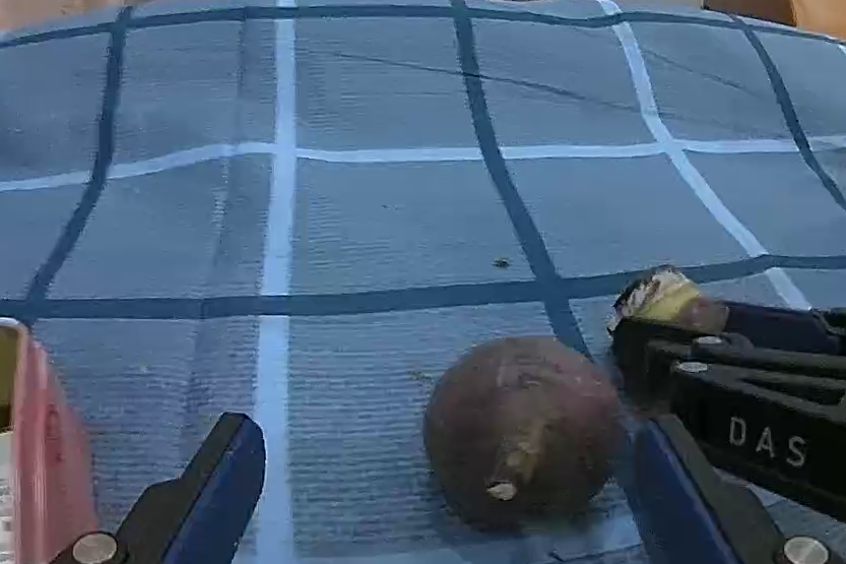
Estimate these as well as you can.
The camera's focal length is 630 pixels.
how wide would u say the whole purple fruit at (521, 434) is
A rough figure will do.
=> 49 millimetres
